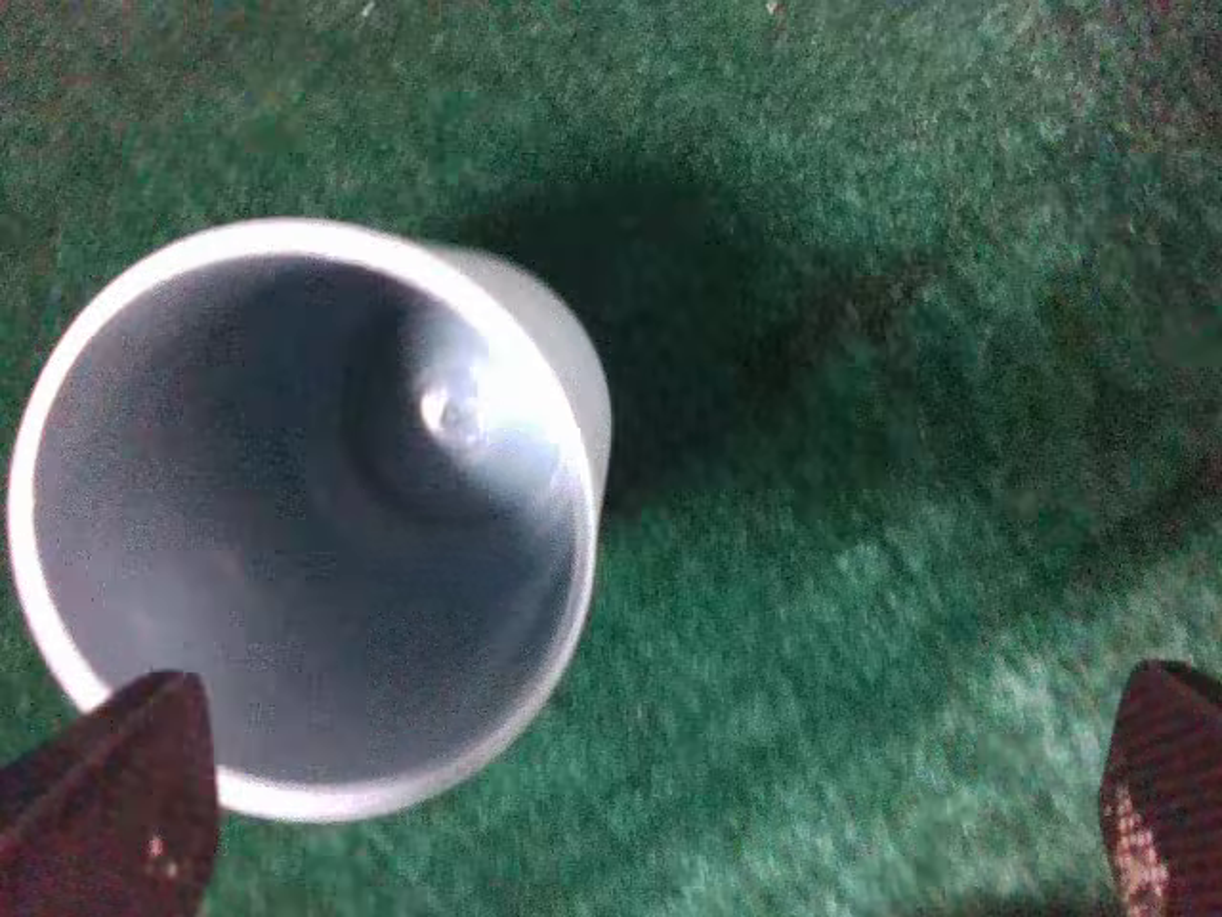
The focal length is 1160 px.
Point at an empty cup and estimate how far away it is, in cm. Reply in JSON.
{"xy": [306, 518], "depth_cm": 22.2}
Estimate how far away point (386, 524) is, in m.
0.24
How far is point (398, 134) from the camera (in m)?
0.25
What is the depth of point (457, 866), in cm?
26.8
